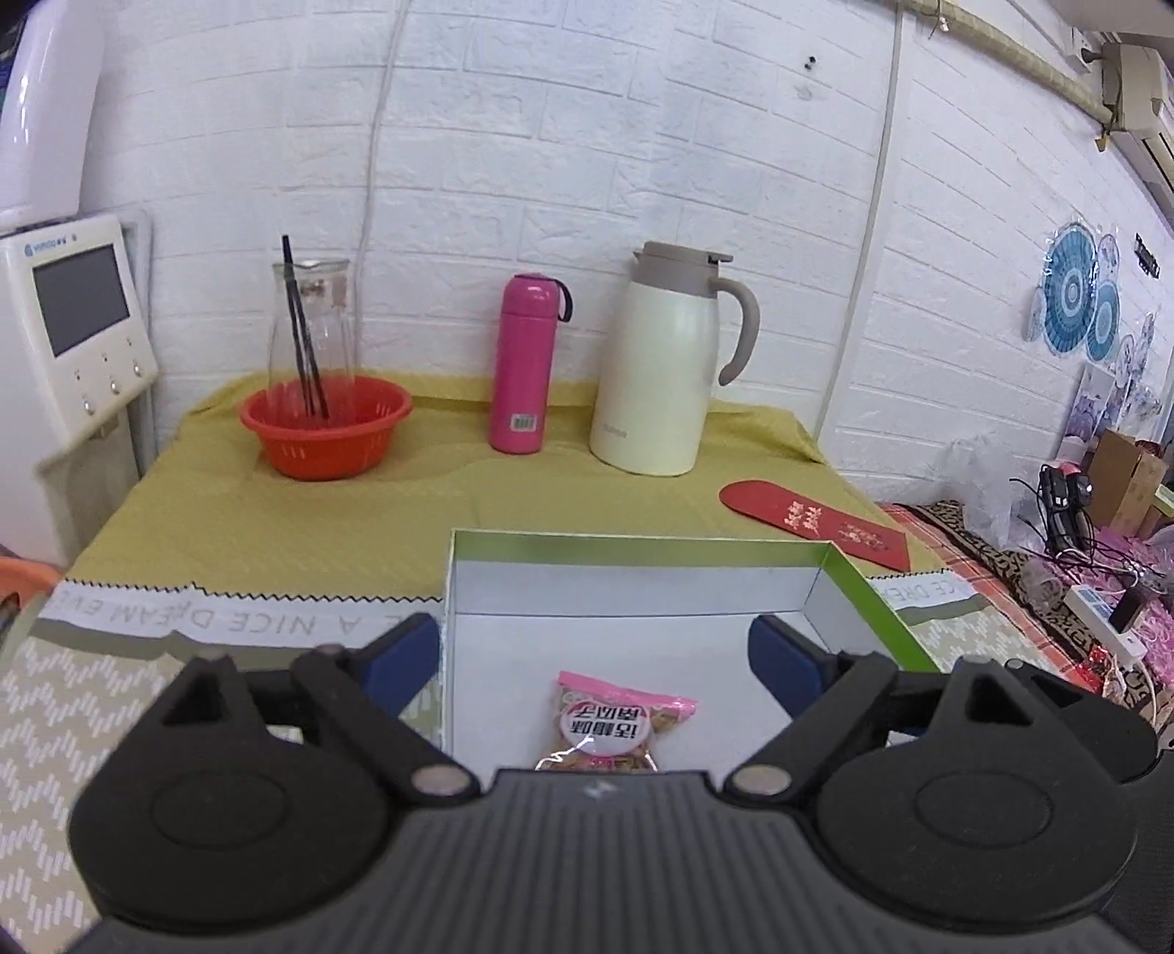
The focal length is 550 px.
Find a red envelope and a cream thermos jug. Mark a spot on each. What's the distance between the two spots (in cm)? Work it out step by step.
Red envelope: at (815, 522), depth ≈ 58.0 cm
Cream thermos jug: at (665, 360), depth ≈ 58.0 cm
Offset across the image ≈ 24.4 cm
Depth offset = 58.0 - 58.0 = 0.0 cm
Straight-line distance = sqrt(offset across the image^2 + depth offset^2) = sqrt(24.4^2 + 0.0^2) = 24.4 cm
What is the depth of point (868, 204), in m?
0.659
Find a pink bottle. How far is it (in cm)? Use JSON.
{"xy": [525, 364], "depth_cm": 58.2}
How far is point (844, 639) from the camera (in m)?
0.365
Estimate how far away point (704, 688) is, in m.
0.333
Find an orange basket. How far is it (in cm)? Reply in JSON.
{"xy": [327, 437], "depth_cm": 44.2}
